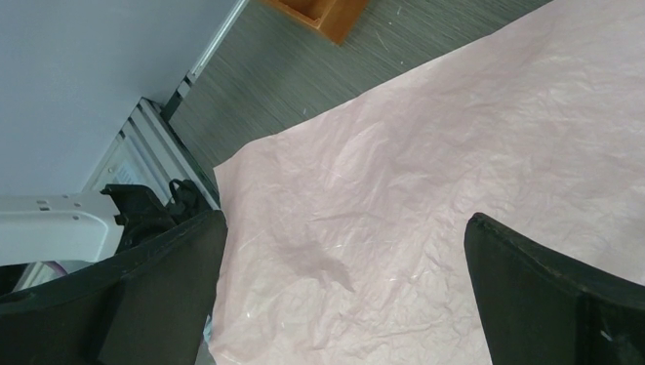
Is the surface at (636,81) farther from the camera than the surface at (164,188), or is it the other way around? The surface at (164,188).
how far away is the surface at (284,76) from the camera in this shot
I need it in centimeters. 56.9 cm.
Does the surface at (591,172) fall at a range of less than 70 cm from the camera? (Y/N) Y.
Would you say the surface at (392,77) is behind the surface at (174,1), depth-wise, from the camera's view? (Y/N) N.
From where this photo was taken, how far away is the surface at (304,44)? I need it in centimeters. 55.7 cm.
